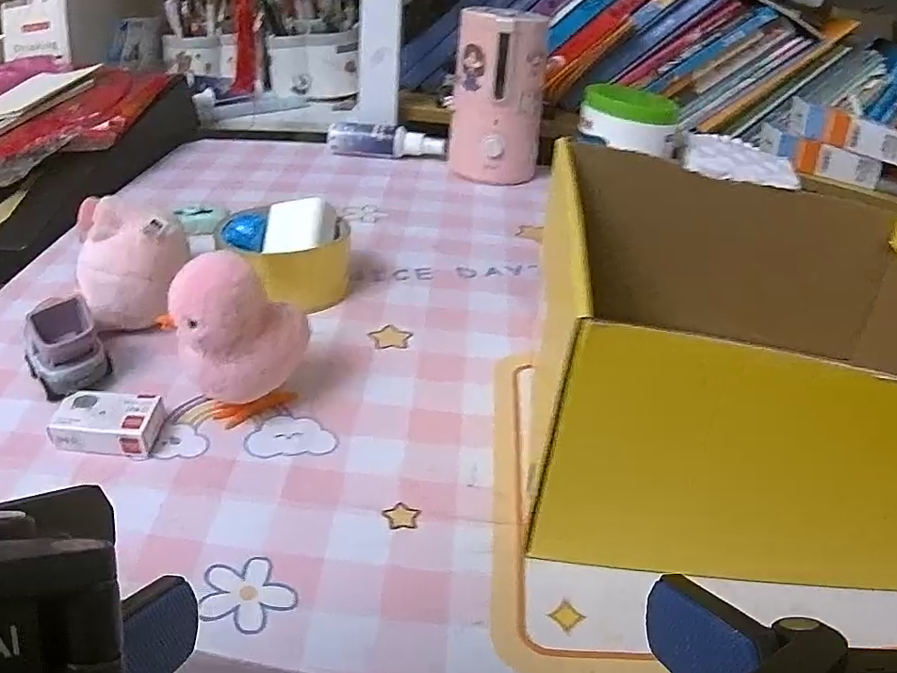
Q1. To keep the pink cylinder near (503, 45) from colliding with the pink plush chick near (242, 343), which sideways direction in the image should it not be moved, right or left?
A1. left

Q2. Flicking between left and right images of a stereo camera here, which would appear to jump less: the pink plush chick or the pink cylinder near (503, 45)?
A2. the pink cylinder

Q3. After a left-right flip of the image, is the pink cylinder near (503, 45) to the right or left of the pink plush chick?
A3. left

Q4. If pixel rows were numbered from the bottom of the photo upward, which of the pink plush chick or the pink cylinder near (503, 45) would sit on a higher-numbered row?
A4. the pink cylinder

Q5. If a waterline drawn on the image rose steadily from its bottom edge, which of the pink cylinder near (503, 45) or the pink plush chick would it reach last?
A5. the pink cylinder

